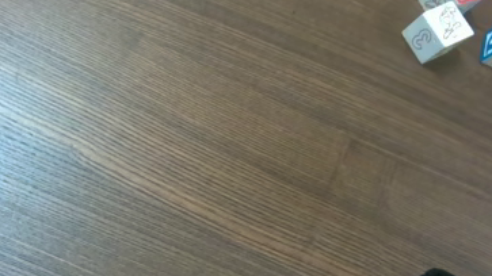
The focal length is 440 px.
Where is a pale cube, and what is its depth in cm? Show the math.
Position in the image: (437, 33)
Endpoints: (424, 12), (449, 51)
Size in the image = sqrt((449 - 424)^2 + (51 - 12)^2) = 46 px
Physical size ≈ 3.3 cm
Distance from the camera = focal length * physical size / size in the image = 440 * 3.3 / 46 = 31.6 cm
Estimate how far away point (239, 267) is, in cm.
27.3
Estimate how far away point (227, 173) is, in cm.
29.0
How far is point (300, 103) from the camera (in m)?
0.31
